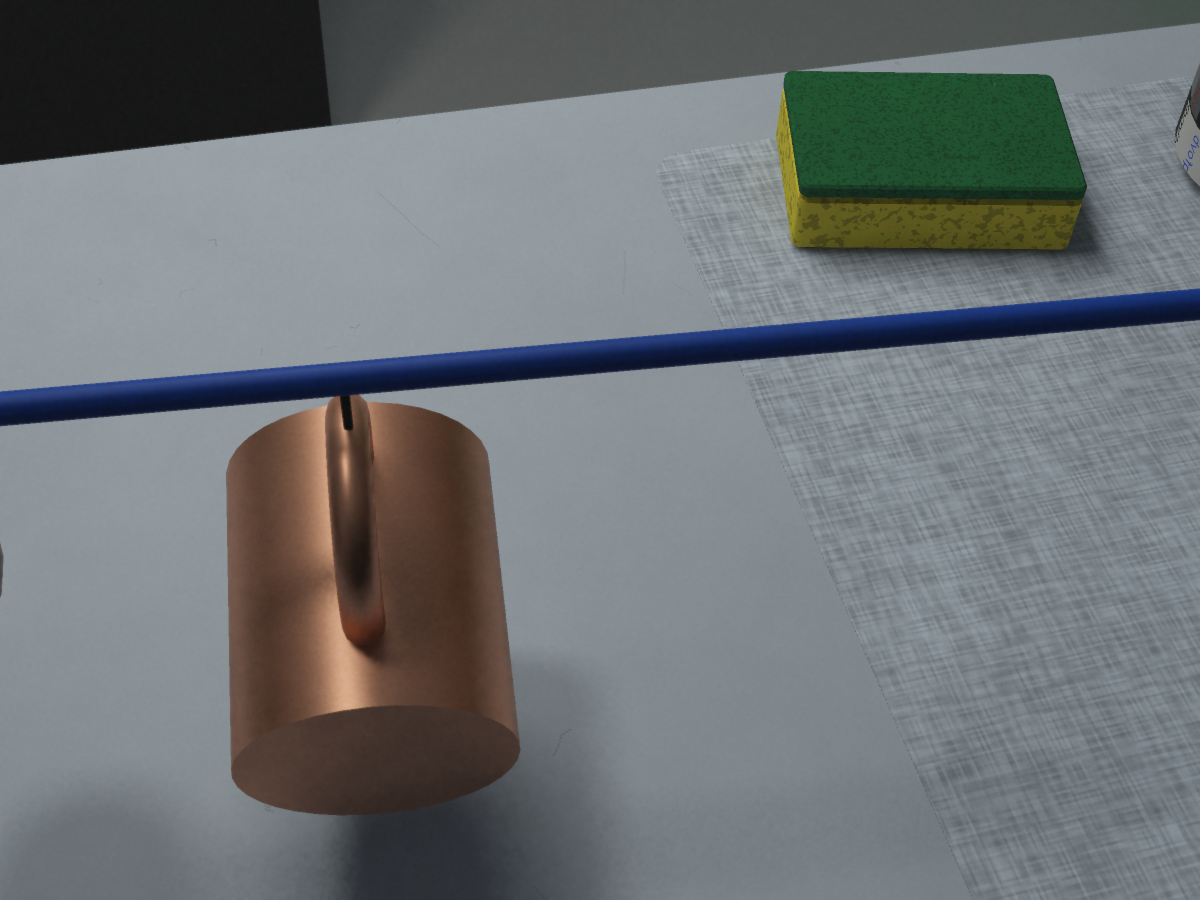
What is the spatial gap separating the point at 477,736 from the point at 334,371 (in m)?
0.10

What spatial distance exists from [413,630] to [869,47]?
1.96 meters

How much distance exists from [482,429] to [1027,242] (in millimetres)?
220

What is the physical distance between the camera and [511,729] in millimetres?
410

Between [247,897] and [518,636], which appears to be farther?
[518,636]

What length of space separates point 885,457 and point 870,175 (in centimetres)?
11.2

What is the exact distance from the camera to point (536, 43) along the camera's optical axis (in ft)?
7.26

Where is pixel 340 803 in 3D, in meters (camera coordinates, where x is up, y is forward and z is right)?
(-0.089, 0.436, -0.066)

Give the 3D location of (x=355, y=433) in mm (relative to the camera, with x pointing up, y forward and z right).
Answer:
(4, 382, -54)

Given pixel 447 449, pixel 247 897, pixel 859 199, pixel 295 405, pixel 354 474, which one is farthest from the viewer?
pixel 859 199

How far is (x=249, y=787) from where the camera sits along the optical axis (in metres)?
0.42

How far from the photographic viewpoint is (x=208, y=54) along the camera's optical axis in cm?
190.7

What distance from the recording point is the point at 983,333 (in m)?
0.39

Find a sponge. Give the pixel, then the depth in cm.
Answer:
(927, 161), 63.1 cm

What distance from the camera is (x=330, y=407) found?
392 mm

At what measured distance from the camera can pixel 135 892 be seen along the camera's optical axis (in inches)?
18.45

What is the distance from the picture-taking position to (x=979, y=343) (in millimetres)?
616

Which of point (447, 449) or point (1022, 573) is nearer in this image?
point (447, 449)
